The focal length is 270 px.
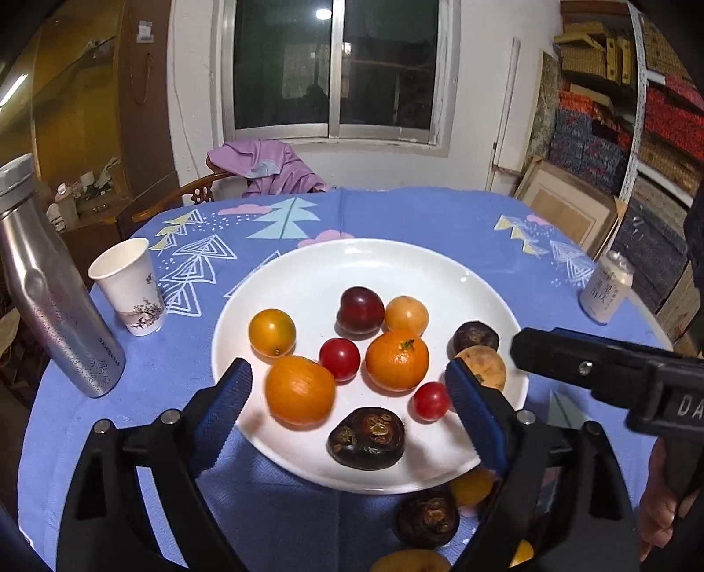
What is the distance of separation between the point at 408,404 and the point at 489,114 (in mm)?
1508

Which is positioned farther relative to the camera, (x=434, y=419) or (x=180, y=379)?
(x=180, y=379)

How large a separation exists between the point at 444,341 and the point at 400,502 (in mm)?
144

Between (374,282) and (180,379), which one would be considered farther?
(374,282)

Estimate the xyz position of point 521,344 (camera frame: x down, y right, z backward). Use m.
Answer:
(0.042, 0.134, -0.175)

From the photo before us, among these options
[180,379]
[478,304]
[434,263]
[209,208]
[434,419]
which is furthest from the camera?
[209,208]

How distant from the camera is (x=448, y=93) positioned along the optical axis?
3.465ft

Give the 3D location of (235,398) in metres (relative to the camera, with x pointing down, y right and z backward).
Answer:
(0.043, -0.044, -0.094)

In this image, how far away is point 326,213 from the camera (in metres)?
0.421

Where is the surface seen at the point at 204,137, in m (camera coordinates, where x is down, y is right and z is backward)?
(-0.725, -0.683, -1.011)

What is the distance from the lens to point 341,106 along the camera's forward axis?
112.7cm

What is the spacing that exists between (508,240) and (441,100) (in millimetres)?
1168

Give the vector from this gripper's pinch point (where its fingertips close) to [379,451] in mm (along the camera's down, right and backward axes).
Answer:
(57, 18, -3)

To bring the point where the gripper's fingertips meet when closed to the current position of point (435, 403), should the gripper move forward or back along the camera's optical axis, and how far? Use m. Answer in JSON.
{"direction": "forward", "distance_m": 0.030}

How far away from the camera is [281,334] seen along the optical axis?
195 millimetres

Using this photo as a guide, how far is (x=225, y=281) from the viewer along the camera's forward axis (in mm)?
293

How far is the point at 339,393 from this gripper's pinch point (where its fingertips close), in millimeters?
73

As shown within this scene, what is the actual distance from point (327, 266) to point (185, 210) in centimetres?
36.4

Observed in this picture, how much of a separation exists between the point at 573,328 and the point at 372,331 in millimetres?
267

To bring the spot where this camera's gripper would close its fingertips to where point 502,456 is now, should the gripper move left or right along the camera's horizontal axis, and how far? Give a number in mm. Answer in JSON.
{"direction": "right", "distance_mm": 45}

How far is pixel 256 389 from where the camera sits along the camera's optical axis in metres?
0.182

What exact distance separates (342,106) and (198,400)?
55.85 inches

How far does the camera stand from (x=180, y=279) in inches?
11.62

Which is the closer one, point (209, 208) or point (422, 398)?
point (422, 398)

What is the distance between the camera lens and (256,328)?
19.4 centimetres

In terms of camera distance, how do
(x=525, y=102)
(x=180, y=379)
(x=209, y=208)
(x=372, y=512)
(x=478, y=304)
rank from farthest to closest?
(x=525, y=102) → (x=209, y=208) → (x=478, y=304) → (x=180, y=379) → (x=372, y=512)

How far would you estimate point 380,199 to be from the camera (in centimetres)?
48.6
